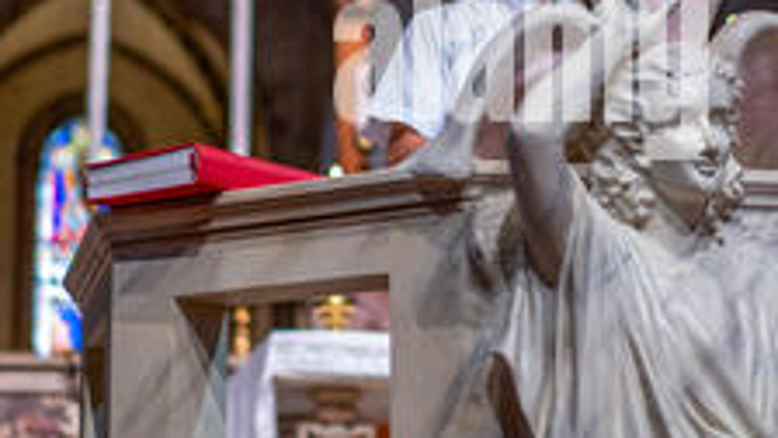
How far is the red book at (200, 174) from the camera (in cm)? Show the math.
Edge pixels: (87, 204), (320, 174)
Actual size ≈ 31.8 cm
Apparent size = √((320 − 87)² + (204 − 174)²) = 235 px
Focal length ≈ 2350 px
Depth = focal length × actual size ÷ apparent size = 2350 × 31.8 ÷ 235 = 318.0 cm
